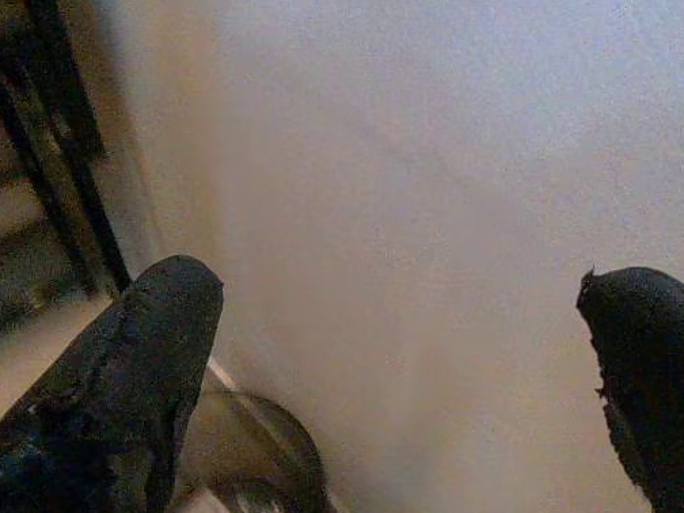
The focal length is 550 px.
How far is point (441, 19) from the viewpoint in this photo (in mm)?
220

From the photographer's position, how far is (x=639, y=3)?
16.0 centimetres

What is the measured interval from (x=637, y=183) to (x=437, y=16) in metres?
0.103

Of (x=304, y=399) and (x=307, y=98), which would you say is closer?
(x=307, y=98)

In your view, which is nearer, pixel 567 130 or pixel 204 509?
pixel 567 130

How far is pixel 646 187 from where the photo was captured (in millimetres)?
188

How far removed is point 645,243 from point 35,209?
0.931m

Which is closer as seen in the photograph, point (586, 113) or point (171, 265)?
point (171, 265)

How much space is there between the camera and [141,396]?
0.068 meters

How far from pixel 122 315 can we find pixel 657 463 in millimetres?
79

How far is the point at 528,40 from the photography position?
194 millimetres

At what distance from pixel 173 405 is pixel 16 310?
1095 millimetres

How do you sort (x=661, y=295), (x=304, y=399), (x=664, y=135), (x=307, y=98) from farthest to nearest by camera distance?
1. (x=304, y=399)
2. (x=307, y=98)
3. (x=664, y=135)
4. (x=661, y=295)

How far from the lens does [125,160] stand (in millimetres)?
678

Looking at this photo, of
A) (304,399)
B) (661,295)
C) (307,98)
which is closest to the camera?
(661,295)

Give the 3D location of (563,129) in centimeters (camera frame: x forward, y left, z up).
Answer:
(20.3, -8.4, 4.8)

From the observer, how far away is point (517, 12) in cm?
19.3

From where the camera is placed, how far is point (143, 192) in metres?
0.690

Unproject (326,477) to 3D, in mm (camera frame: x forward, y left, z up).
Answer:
(692, 19, -274)

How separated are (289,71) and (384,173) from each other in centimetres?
8.6

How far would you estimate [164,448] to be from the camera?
0.071 m

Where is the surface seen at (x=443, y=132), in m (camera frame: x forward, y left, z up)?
(0.254, -0.047, 0.058)

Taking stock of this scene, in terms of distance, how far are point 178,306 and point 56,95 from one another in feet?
1.693
